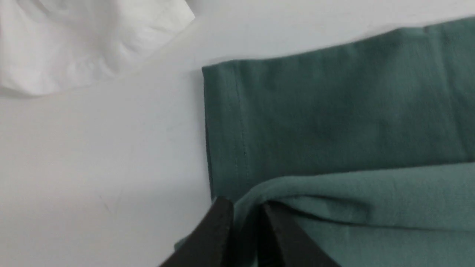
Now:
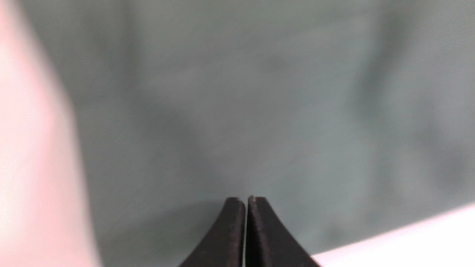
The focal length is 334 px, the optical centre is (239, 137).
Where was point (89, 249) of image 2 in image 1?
out of view
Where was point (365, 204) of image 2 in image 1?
out of view
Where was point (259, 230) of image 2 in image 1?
on the gripper
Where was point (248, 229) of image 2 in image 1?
on the gripper
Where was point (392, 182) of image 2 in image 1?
out of view
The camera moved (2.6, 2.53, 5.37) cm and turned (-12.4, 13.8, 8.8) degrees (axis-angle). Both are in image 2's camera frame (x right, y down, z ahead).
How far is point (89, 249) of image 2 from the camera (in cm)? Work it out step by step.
In image 1: out of view, so can't triangulate
Depth: about 14.8 cm
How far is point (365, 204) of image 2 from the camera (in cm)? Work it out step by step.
In image 1: out of view, so can't triangulate
Depth: about 15.0 cm
